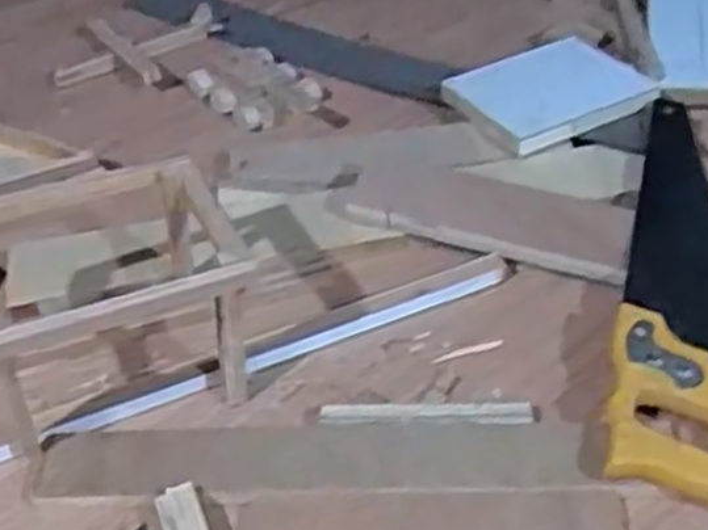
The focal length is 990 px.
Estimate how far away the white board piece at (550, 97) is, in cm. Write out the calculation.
Edge pixels: (441, 84), (659, 95)
Real size ≈ 19.8 cm
Size in the image = √((659 - 441)² + (95 - 84)²) = 218 px
Depth = focal length · real size / size in the image = 990 · 19.8 / 218 = 89.9 cm
